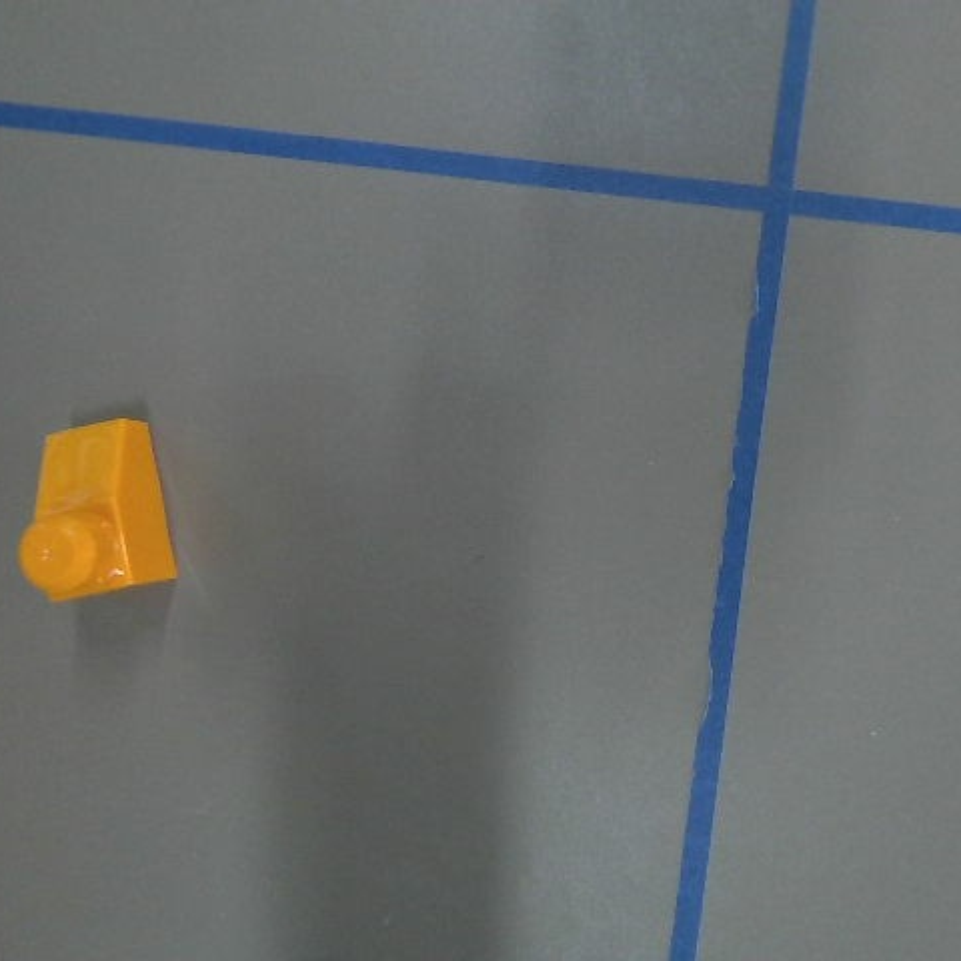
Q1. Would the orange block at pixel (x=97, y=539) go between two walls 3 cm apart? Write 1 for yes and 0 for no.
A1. 0

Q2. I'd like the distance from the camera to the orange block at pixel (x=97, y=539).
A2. 0.318 m

